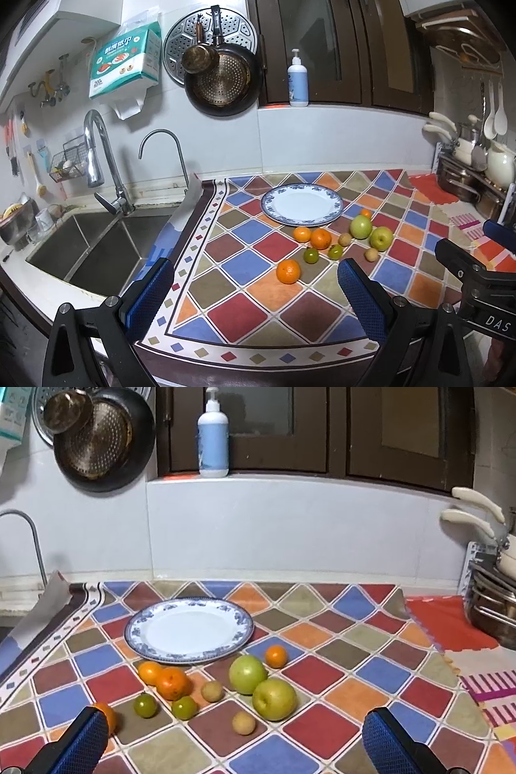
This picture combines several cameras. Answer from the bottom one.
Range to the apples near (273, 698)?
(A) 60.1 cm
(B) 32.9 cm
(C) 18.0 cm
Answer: B
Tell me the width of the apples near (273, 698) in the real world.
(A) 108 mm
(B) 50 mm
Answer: B
